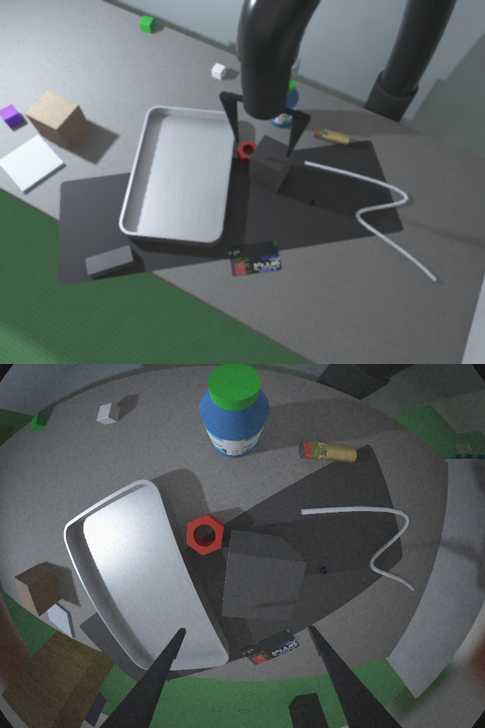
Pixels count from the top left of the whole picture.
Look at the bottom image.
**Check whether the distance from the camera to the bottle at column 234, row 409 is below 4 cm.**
no

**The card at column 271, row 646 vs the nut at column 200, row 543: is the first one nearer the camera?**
no

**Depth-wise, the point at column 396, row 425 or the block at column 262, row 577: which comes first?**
It looks like the block at column 262, row 577 is nearer.

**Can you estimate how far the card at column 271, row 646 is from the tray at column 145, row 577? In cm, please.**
Around 21.9 cm, point to point.

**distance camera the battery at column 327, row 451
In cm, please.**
Around 16.7 cm.

